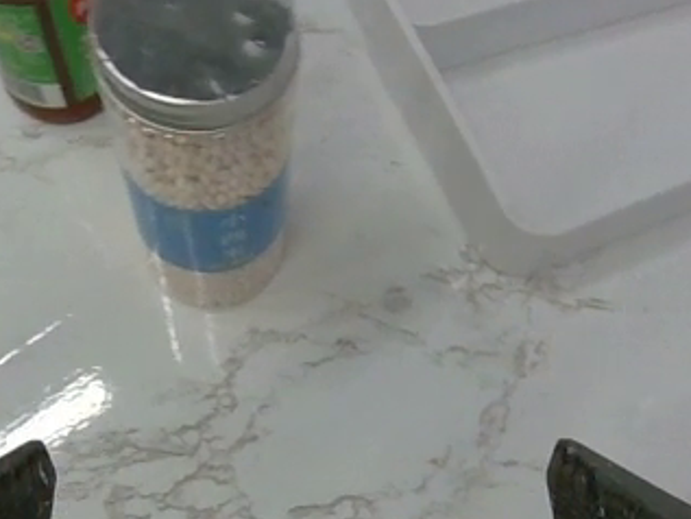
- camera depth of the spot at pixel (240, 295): 35.6 cm
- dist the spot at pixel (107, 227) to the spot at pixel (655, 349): 24.5 cm
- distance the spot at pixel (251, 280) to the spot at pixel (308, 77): 11.8 cm
